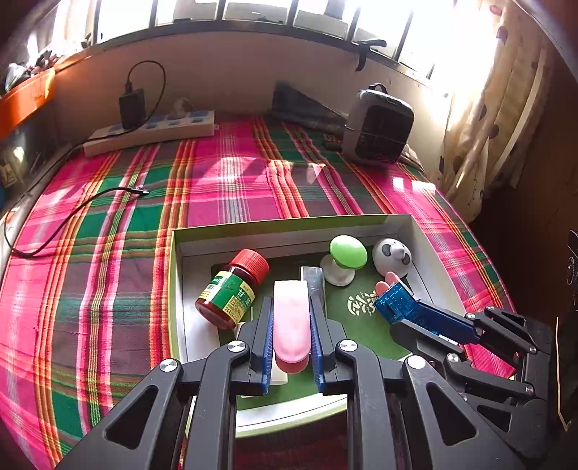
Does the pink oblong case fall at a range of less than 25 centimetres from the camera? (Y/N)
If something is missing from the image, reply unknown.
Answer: Y
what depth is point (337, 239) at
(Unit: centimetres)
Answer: 18.4 centimetres
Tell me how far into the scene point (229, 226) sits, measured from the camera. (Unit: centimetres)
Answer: 17.0 centimetres
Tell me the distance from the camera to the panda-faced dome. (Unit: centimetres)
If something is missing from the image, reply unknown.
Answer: 20.0 centimetres
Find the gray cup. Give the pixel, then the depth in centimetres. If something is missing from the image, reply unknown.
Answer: unknown
